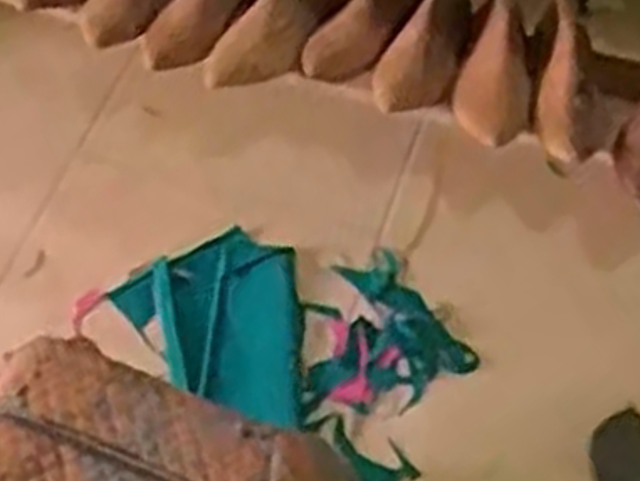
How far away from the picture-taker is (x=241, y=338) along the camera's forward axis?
54.34 inches

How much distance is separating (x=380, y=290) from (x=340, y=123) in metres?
0.238

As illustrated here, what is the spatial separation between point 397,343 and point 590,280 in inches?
9.20

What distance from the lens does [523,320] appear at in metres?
1.405

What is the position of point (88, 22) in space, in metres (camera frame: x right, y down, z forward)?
(-0.252, -0.236, 1.363)

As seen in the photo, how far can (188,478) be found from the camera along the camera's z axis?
3.175 ft

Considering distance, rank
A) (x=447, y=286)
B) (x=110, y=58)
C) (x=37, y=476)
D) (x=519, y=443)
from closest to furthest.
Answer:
(x=37, y=476) → (x=519, y=443) → (x=447, y=286) → (x=110, y=58)

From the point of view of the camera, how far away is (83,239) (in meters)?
1.436

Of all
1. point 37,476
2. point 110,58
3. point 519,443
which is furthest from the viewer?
point 110,58

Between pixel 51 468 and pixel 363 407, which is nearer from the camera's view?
pixel 51 468

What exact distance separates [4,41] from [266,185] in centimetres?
42.7

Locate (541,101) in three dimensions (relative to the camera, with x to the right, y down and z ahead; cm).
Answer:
(22.7, -14.1, 130.2)

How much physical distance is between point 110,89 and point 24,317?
0.343m

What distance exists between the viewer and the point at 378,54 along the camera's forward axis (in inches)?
53.40

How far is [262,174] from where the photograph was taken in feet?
4.970

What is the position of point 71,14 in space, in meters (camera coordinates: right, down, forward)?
(-0.272, -0.246, 1.368)

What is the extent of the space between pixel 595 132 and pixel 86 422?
24.58 inches

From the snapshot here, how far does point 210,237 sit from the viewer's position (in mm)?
1445

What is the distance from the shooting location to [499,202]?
150.4cm

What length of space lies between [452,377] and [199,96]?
474 mm

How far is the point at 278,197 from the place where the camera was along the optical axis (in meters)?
1.499

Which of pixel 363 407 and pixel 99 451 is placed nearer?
pixel 99 451

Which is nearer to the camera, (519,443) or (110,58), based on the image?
(519,443)
